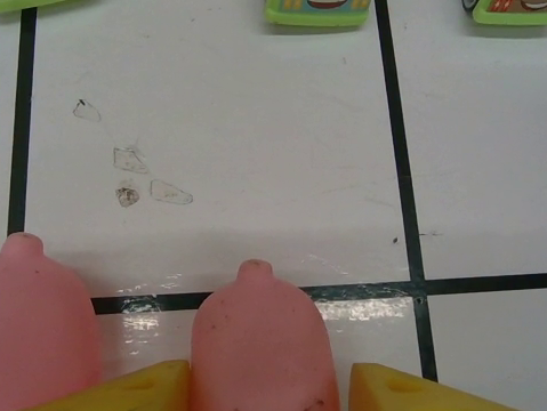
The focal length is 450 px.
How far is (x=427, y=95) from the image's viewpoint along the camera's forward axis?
0.13m

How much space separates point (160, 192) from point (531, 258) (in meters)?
0.10

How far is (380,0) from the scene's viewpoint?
0.14 m

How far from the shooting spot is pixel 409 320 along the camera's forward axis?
0.12 m

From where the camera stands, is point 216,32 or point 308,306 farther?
point 216,32

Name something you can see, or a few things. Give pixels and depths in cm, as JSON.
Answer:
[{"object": "pink pig", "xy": [260, 377], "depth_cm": 8.2}]

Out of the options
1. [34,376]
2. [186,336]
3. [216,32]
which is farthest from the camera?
[216,32]

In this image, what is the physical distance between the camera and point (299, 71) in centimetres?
12.8

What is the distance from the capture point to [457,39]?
0.14 metres

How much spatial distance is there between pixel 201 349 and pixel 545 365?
0.295ft

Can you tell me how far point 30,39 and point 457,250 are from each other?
0.13m

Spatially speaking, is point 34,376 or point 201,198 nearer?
point 34,376

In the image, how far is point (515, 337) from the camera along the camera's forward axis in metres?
0.12

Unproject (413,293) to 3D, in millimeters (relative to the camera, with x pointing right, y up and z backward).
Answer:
(36, -23, -116)

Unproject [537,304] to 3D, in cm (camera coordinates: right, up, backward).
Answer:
(7.0, -2.6, -12.0)

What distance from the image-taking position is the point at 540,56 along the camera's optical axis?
13.9 centimetres

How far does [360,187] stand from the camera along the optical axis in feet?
0.40

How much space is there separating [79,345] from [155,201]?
0.128ft
